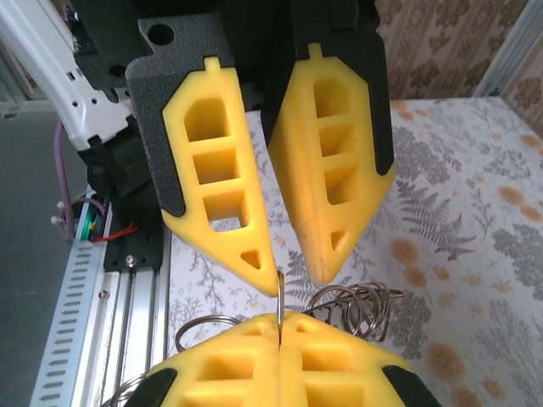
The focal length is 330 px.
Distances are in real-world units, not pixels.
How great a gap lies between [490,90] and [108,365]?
94.0cm

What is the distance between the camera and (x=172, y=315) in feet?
1.285

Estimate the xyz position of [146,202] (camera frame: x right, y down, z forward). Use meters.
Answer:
(-0.165, -0.001, 0.427)

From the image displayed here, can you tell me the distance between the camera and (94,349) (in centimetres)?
36.3

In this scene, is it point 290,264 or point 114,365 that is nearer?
point 114,365

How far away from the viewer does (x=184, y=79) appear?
0.082 meters

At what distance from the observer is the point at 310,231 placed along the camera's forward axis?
10.1cm

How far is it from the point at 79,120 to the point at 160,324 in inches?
9.50

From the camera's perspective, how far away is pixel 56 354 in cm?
35.7

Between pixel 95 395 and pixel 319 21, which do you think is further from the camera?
pixel 95 395

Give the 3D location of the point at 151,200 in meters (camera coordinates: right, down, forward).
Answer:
(-0.160, -0.004, 0.432)

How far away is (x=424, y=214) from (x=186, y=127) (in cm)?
50.0

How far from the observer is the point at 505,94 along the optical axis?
77.4 cm

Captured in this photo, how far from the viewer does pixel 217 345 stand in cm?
7.1

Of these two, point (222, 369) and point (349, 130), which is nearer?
point (222, 369)

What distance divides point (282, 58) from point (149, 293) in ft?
1.247

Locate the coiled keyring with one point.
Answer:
(361,301)

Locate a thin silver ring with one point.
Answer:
[281, 288]

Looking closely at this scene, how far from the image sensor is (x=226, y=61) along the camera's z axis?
84mm
